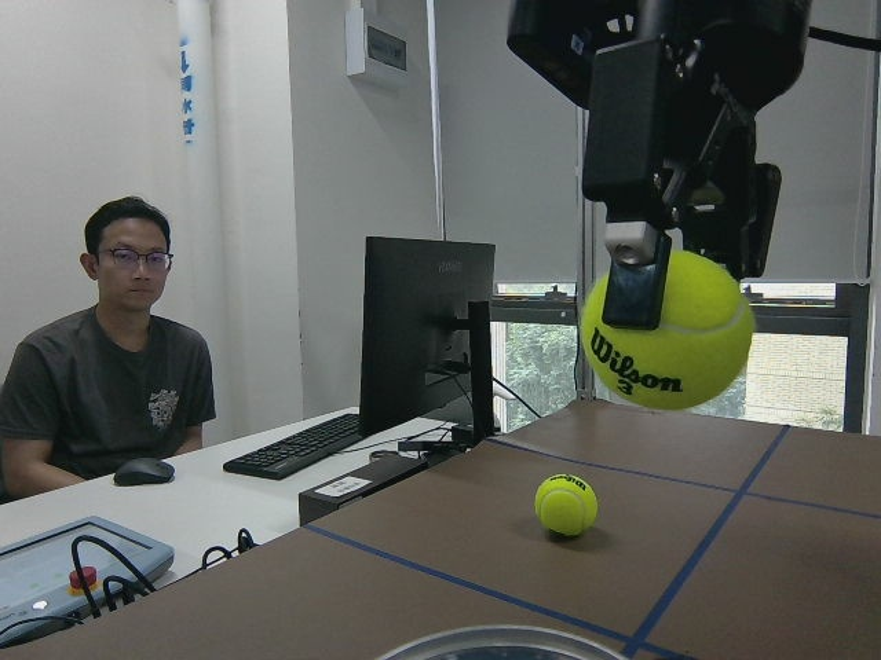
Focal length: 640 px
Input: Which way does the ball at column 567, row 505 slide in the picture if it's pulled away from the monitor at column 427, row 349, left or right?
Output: right
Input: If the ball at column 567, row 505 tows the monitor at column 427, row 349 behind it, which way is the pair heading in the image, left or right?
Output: right
